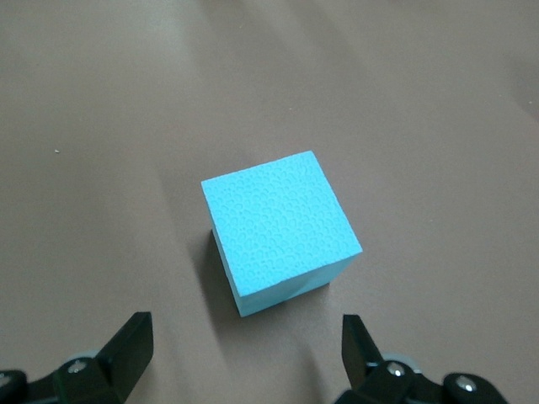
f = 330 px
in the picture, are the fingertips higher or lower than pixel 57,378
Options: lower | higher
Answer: higher
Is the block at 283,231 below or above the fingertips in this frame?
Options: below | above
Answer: above
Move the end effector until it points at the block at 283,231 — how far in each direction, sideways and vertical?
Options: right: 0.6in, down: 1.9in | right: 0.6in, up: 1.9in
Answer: right: 0.6in, up: 1.9in
